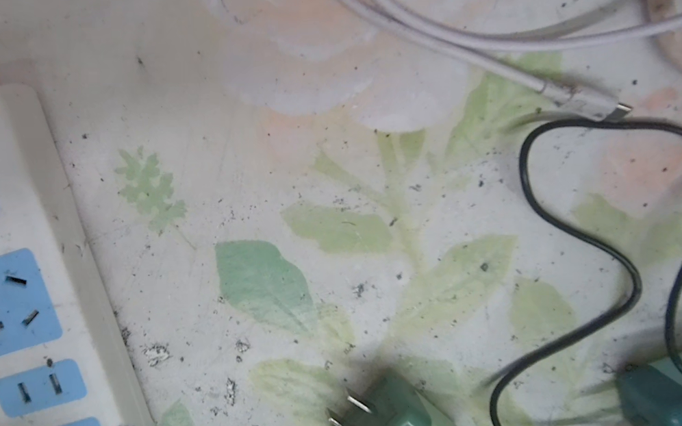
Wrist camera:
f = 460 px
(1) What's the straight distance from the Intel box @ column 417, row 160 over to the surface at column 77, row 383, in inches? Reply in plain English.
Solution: I'd need a view that shows the Intel box, and this one doesn't.
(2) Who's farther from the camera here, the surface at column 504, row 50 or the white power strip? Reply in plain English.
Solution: The surface at column 504, row 50, by depth.
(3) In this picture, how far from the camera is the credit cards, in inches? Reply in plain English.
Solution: No credit cards in view, so I can't say.
